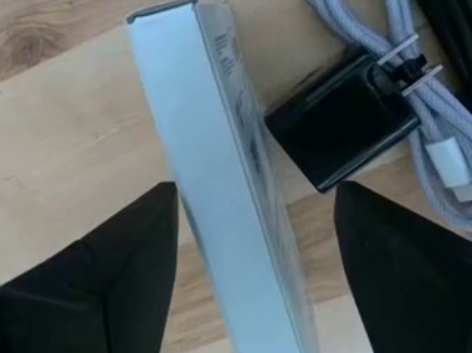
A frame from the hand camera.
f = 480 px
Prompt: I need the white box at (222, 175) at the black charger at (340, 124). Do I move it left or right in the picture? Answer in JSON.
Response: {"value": "right"}

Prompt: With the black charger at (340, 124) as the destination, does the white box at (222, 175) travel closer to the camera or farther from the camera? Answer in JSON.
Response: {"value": "farther"}

